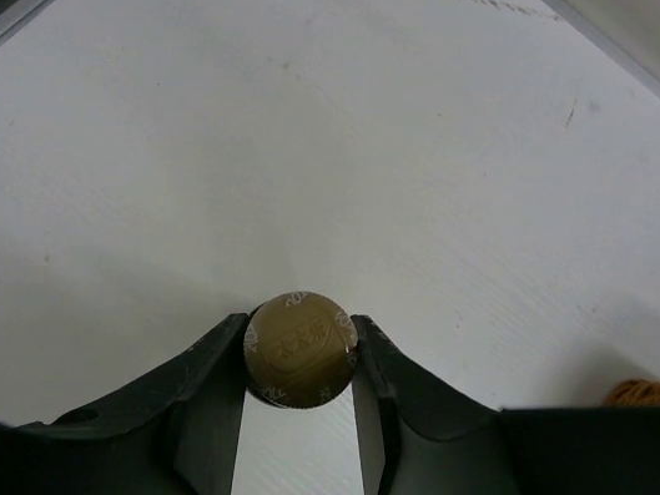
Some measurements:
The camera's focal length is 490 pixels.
Q: i need the depth for the spot at (120, 122)
Use cm. Spell it out.
A: twenty-seven centimetres
Q: How far back from the lens is the spot at (226, 203)? Use cm. Spell it out.
A: twenty-eight centimetres
Q: Next, the distance between the spot at (226, 203) and the spot at (171, 26). Use cm. Spell it out.
A: twelve centimetres
Q: At what distance from the camera does the spot at (171, 26) appear? Use cm. Spell it out.
A: thirty centimetres
Q: Check whether the distance from the camera to the spot at (447, 216) exceeds 40 centimetres.
A: no
Q: Distance of the spot at (252, 29) relative to the spot at (120, 122)? Use cm. Spell it out.
A: ten centimetres
